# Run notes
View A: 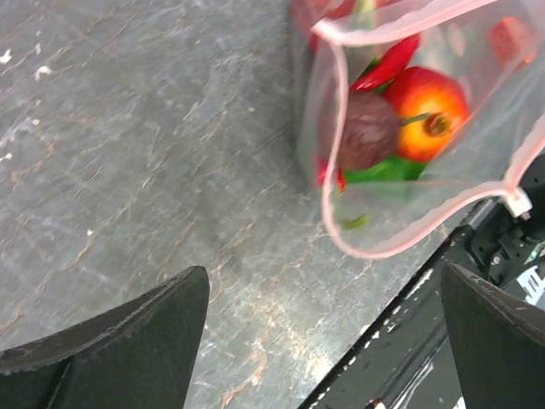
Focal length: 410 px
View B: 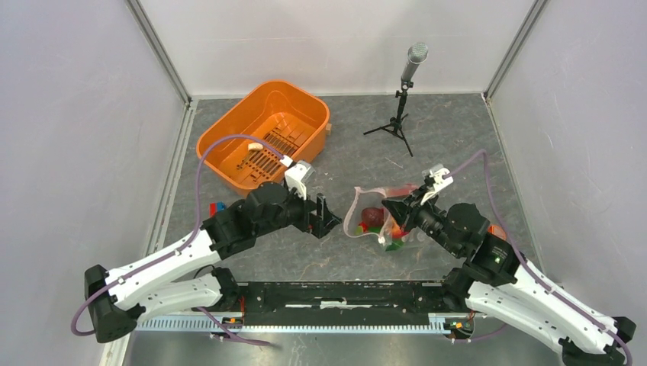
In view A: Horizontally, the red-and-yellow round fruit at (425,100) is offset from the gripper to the right.
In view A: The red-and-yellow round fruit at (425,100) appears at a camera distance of 26.1 centimetres.
